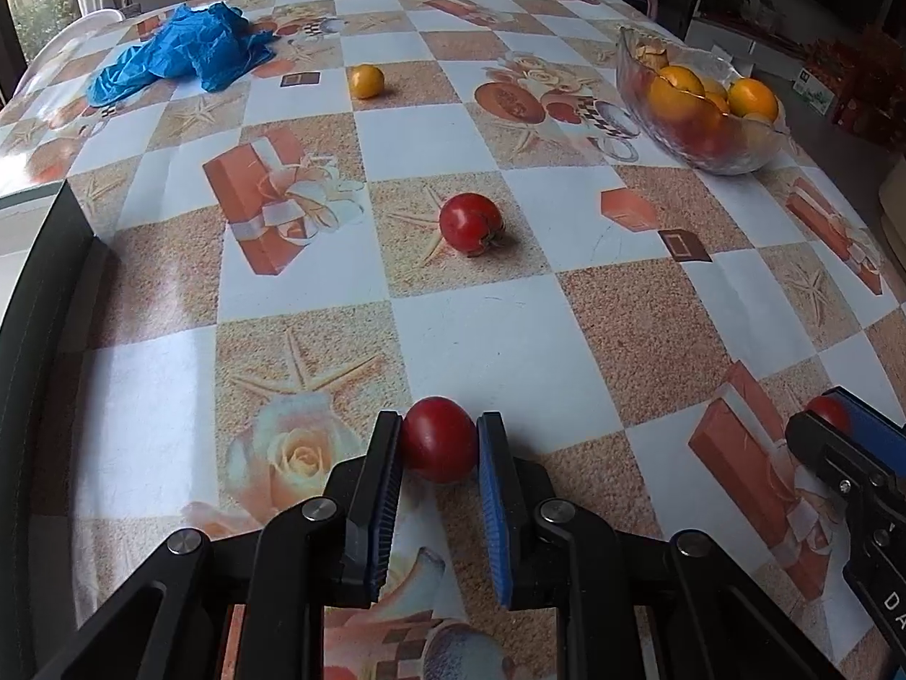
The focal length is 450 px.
### If a tracker's offset is estimated x minus true x (rightward positive), and it put the estimate on the tomato at (469, 216) when the truth was the small orange fruit at (750, 96), is the offset negative or positive?
negative

### Is it accurate to tell a viewer of this photo that the tomato at (469, 216) sits on the left side of the small orange fruit at (750, 96)?
yes

### Starting from the centre of the picture, which direction leads toward the box at (738, 438), right or left?
right

### In image coordinates where y increases downward, which object has the bigger y value: the tomato at (469, 216) or the small orange fruit at (750, 96)?
the tomato

